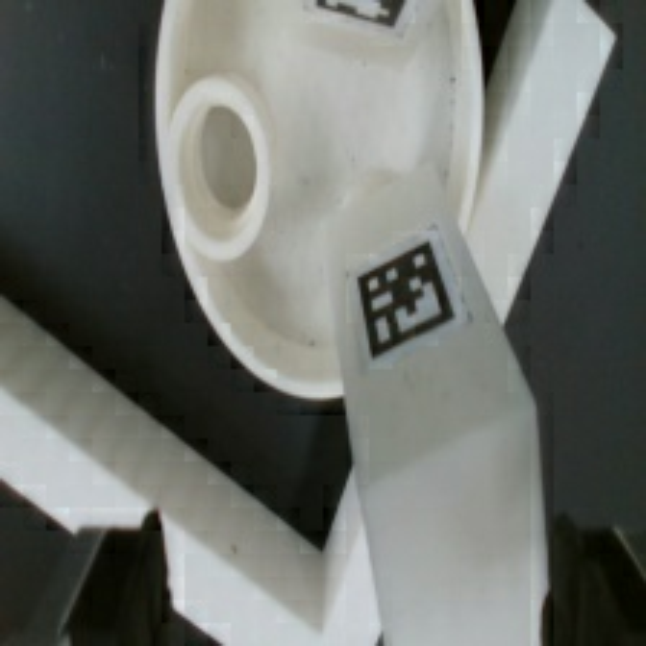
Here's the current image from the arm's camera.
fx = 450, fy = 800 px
> Need depth of pixel (x=402, y=459) from the camera. Report lengths in inches. No need to be exact.
about 4 inches
> What is the depth value of pixel (x=442, y=281), in inches? No need to be exact.
about 4 inches
> What's the depth to pixel (x=90, y=520), in inches? No need to be exact.
about 7 inches
> Which of pixel (x=255, y=284) and pixel (x=543, y=471) is at the front, depth-wise?
pixel (x=255, y=284)
> Measure how far pixel (x=255, y=284) and pixel (x=38, y=64) are from each other. Report lengths in inches. No need to be exact.
about 4 inches
> I'd like the distance from the camera to pixel (x=405, y=168). Report lengths in inches. No need to be exact.
about 7 inches
